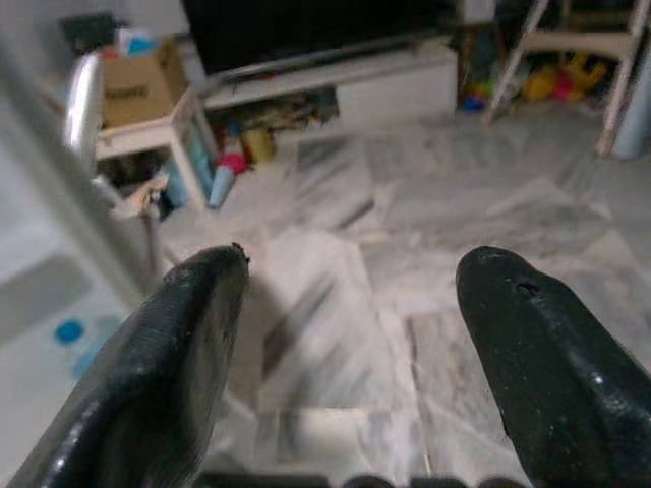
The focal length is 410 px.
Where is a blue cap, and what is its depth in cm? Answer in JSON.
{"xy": [71, 329], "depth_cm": 51.4}
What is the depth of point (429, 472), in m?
0.806
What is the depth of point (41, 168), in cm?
39.2
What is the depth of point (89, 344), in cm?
52.5
